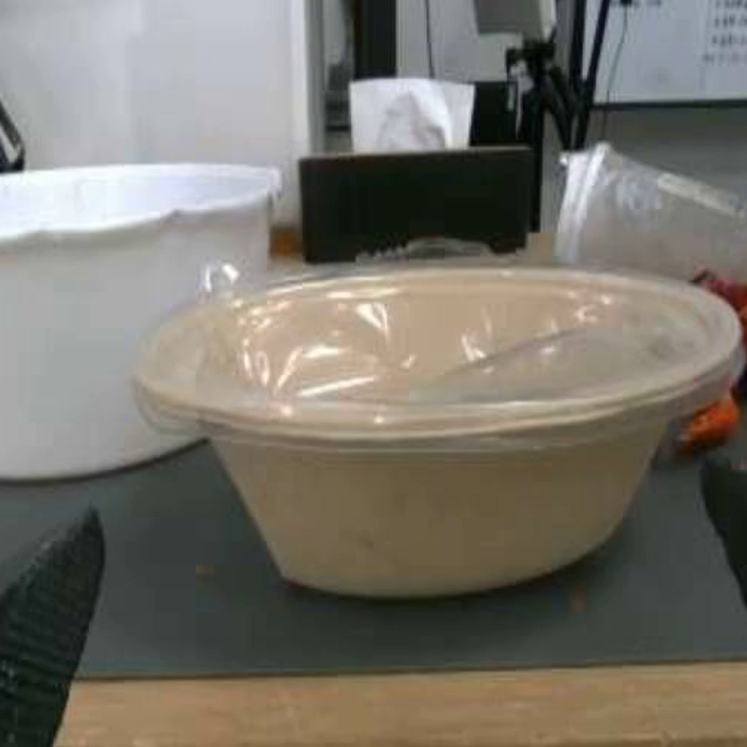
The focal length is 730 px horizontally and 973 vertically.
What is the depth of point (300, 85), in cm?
75.1
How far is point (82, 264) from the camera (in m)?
0.292
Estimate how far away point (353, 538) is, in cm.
22.2
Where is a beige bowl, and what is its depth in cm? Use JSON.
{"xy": [442, 492], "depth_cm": 20.7}
